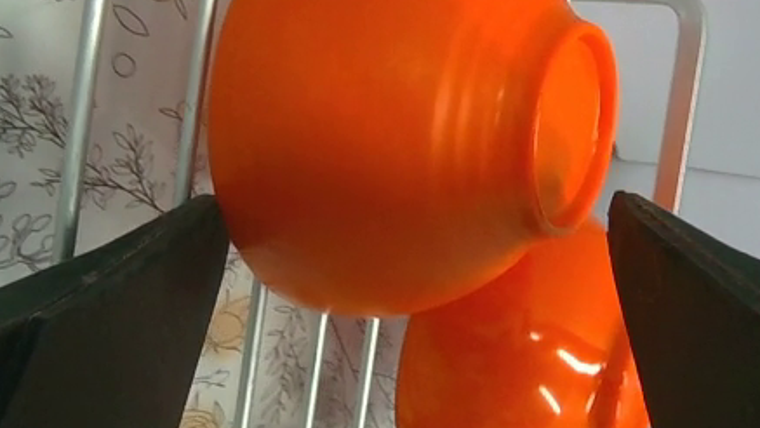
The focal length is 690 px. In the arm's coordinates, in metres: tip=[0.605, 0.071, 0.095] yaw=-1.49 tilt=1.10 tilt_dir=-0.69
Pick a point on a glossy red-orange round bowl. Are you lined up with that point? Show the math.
Glossy red-orange round bowl: at (386, 96)
Where the gripper would land if lowered vertically: (415, 208)
Offset right in the image ≈ -0.023 m
Offset up in the image ≈ 0.028 m
Image right, in the arm's axes = (cos(yaw), sin(yaw)) = (cos(-1.49), sin(-1.49)) = (0.081, -0.997)
Image up, in the arm's axes = (-sin(yaw), cos(yaw)) = (0.997, 0.081)
Move = offset right × image right + offset up × image up = -0.023 × (0.081, -0.997) + 0.028 × (0.997, 0.081) = (0.026, 0.025) m
Target = tip + move = (0.605, 0.071) + (0.026, 0.025) = (0.631, 0.096) m
Distance to move = √(0.026² + 0.025²) = 0.036 m
Lined up (within 0.02 m)? 0.036 ≥ 0.02, so no
